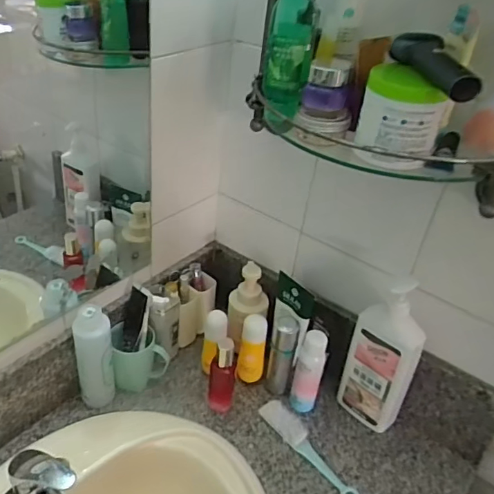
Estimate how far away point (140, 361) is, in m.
0.878
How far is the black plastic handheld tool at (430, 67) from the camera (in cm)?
52.6
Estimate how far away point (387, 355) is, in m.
0.789
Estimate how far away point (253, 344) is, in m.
0.893
